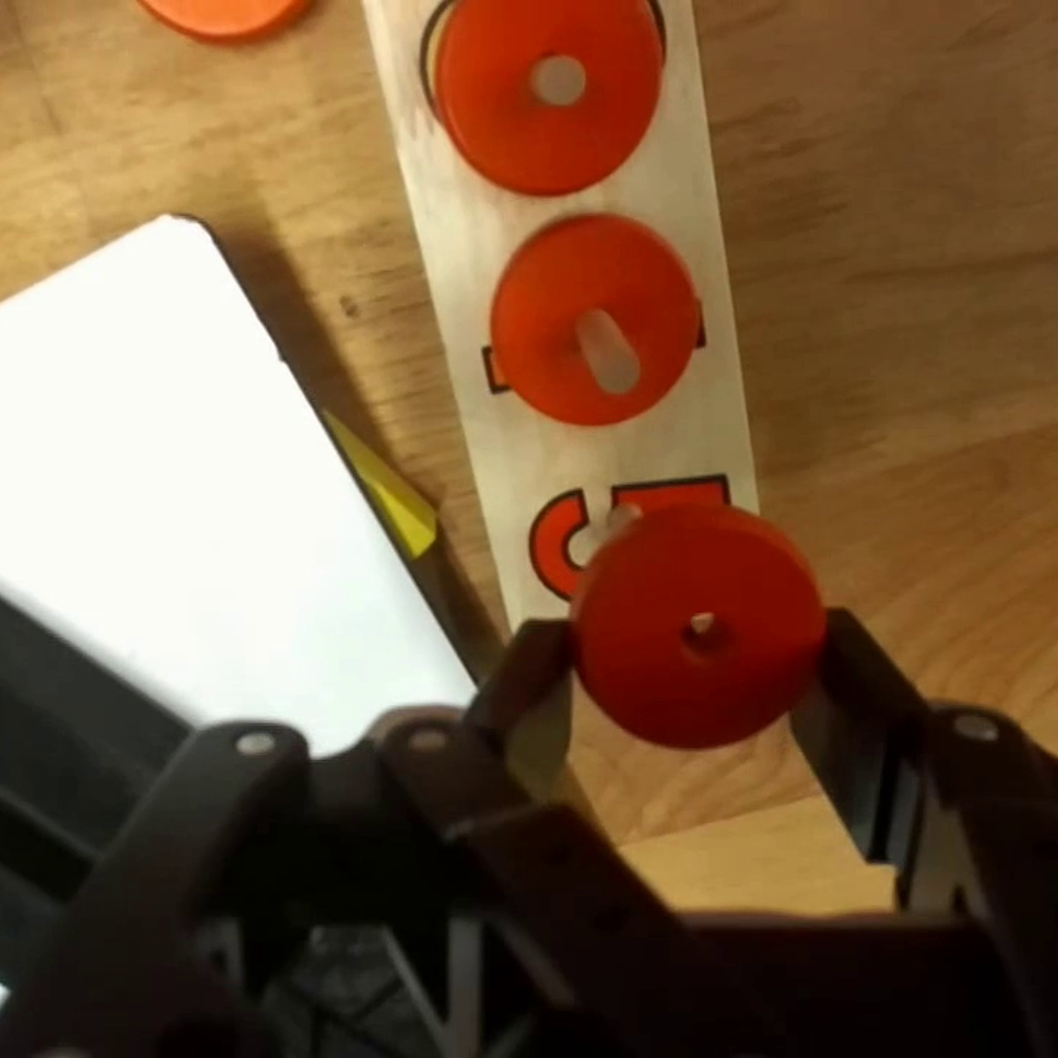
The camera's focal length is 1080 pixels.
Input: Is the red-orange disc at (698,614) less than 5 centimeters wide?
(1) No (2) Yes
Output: 2
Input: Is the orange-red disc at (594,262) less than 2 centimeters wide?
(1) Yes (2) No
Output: 2
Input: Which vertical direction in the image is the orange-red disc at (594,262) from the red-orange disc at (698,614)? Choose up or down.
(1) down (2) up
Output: 2
